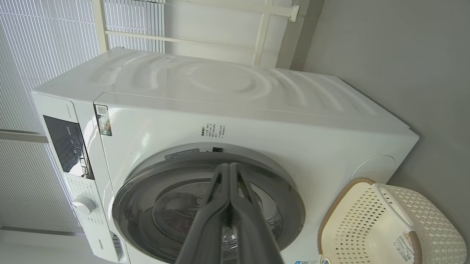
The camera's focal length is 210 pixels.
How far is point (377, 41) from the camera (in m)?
0.585
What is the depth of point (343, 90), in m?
0.605
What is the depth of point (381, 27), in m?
0.570
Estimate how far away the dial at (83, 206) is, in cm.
51.5
